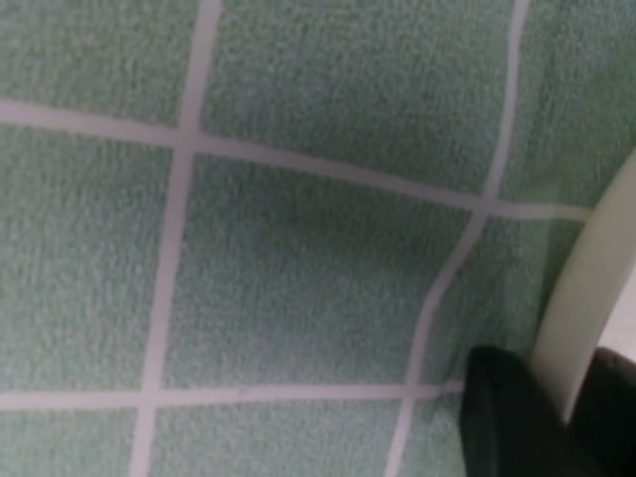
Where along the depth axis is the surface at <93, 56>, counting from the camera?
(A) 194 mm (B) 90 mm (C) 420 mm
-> B
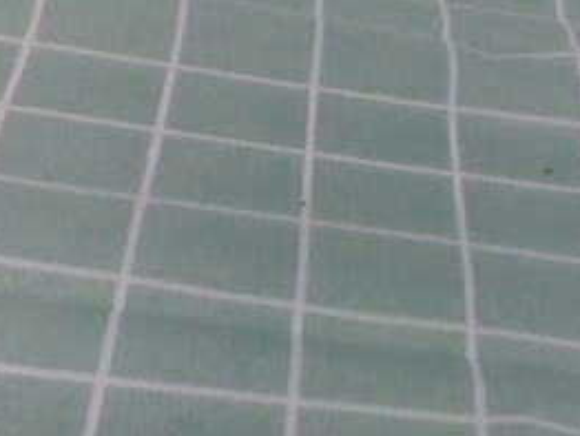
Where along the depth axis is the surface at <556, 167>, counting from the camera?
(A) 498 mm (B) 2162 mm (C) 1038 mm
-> A
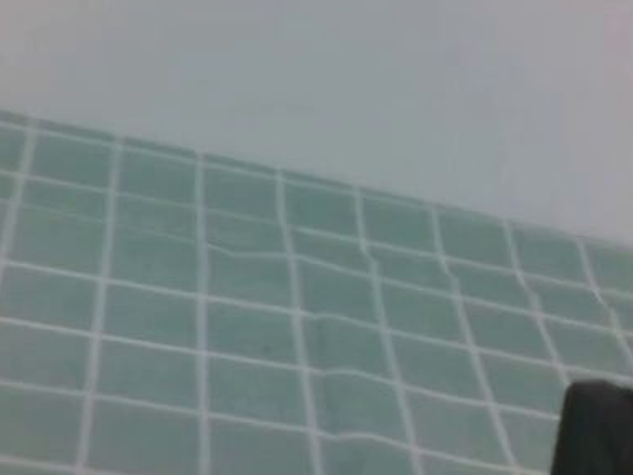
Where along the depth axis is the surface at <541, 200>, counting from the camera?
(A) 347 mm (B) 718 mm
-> B
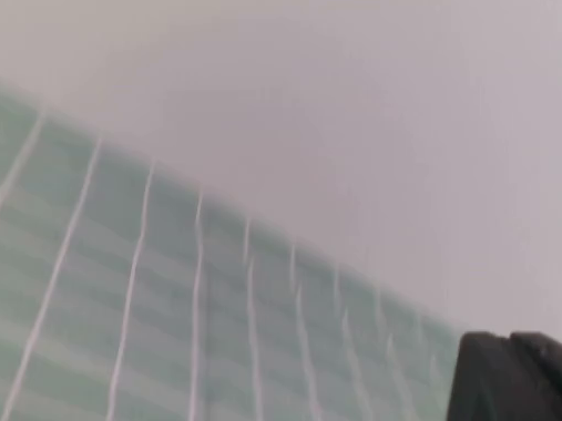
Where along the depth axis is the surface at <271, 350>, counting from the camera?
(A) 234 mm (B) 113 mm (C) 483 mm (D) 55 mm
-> C
